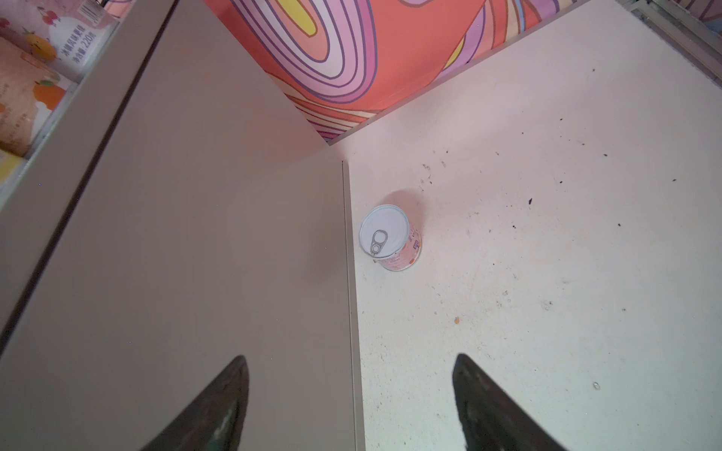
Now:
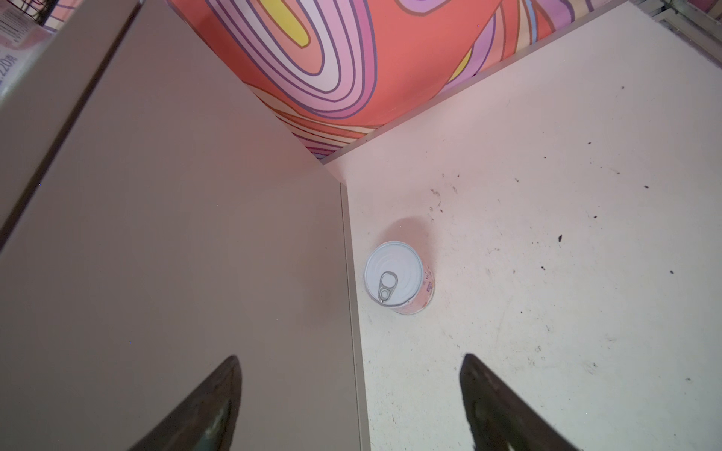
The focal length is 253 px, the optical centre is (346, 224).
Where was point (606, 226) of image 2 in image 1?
[569, 189]
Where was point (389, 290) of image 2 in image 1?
[380, 245]
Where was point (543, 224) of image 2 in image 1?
[517, 190]
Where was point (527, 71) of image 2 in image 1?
[513, 58]
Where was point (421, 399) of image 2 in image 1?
[406, 339]
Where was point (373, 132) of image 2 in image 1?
[374, 116]
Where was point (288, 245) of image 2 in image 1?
[293, 203]
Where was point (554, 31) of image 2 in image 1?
[540, 20]
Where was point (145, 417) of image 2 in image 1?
[186, 294]
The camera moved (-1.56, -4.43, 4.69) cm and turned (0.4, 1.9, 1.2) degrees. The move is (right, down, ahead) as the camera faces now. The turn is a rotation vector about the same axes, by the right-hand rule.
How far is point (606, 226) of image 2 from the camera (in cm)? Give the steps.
Same point in image 1: (569, 189)
Lens distortion: small
Without the rotation = (569, 189) rotated by (-0.4, -1.9, -1.2) degrees = (554, 187)
Disparity in x = 554 − 606 = -52 px
Pixels from centre = 554 − 346 = 208 px
Depth = (focal length × move right − pixels from centre × move ahead) ÷ disparity = (253 × (-1.56) − 208 × 4.69) ÷ (-52) = (-394.68 − 975.52) ÷ (-52) = -1370.2 ÷ (-52) = 26.4 cm
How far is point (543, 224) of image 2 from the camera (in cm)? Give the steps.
Same point in image 1: (517, 190)
Lens distortion: small
Without the rotation = (517, 190) rotated by (-0.4, -1.9, -1.2) degrees = (504, 189)
Disparity in x = 504 − 543 = -39 px
Pixels from centre = 504 − 346 = 158 px
Depth = (focal length × move right − pixels from centre × move ahead) ÷ disparity = (253 × (-1.56) − 158 × 4.69) ÷ (-39) = (-394.68 − 741.02) ÷ (-39) = -1135.7 ÷ (-39) = 29.1 cm
